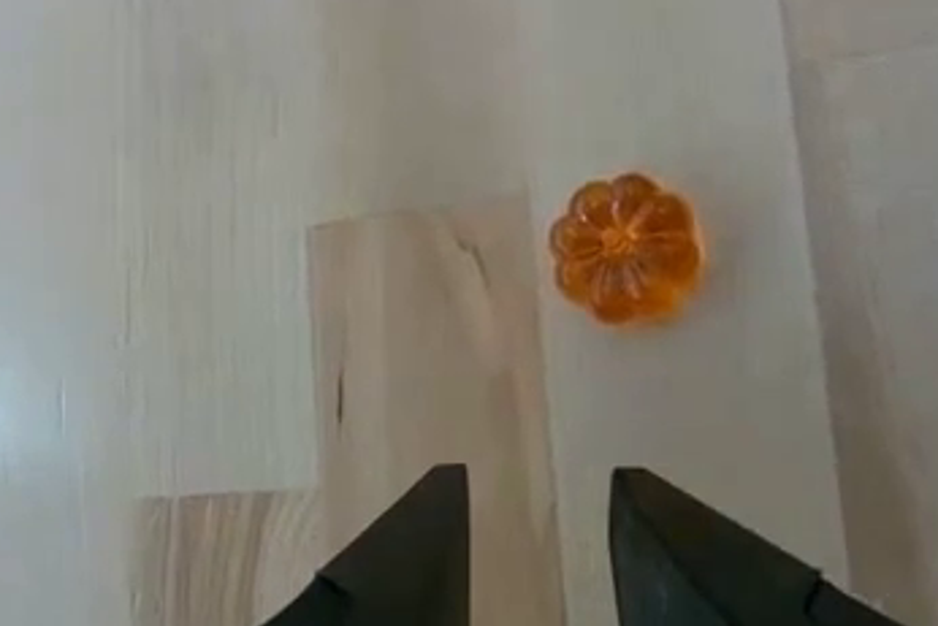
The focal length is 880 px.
The z-distance from the camera to the orange pumpkin trinket is 13.6 cm.
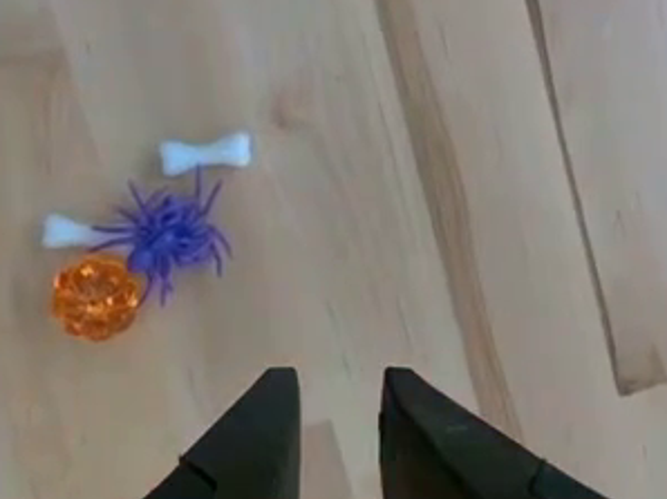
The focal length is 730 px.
The z-distance from the camera to the orange ball is 19.5 cm.
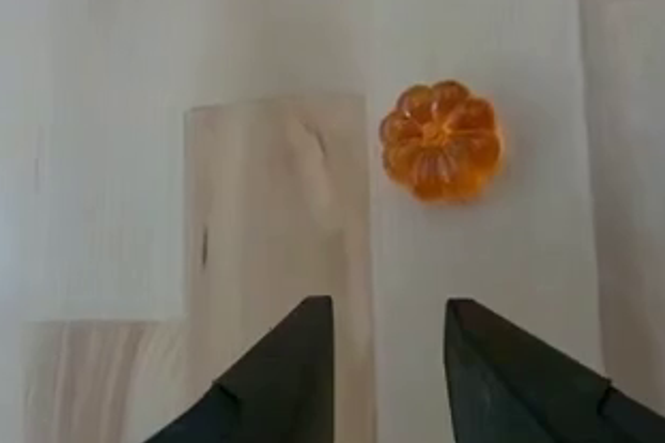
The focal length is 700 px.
The z-distance from the camera to the pumpkin is 13.2 cm.
